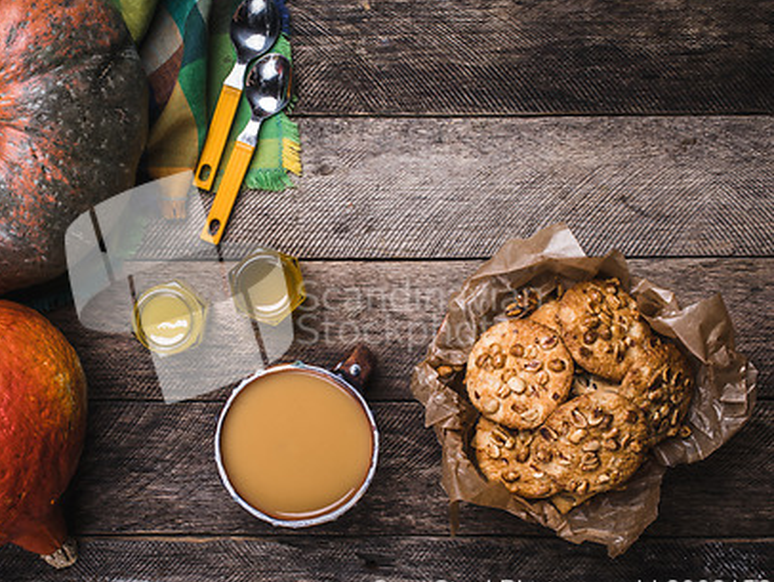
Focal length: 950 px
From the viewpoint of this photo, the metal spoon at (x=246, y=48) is 26.3 inches away.
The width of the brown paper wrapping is 8.0 inches.
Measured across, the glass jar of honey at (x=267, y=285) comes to 2.0 inches.
